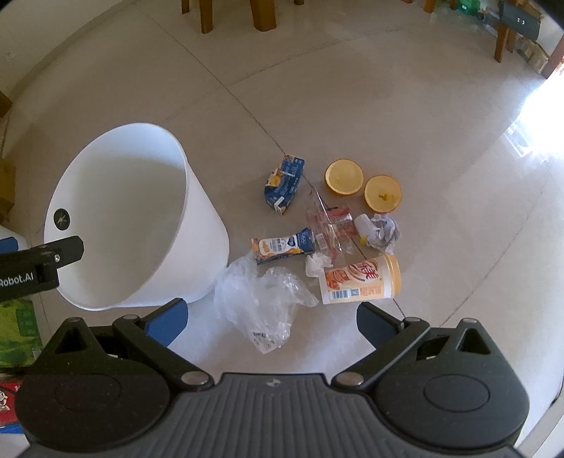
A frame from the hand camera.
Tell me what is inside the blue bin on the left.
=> The bin on the left is white, not blue, and it looks empty.
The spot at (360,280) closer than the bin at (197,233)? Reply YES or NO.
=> NO.
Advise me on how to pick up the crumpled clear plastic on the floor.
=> Pinch a raised fold gently.
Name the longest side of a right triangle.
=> The longest side of a right triangle is called the hypotenuse.
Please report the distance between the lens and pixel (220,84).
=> I'd say 58.7 cm.
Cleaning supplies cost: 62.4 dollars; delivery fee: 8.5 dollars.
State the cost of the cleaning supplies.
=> The cleaning supplies cost 62.4 dollars.
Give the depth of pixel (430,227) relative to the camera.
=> Pixel (430,227) sits about 46.9 cm away.
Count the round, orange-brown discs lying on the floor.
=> There are two round, orange-brown discs on the floor.
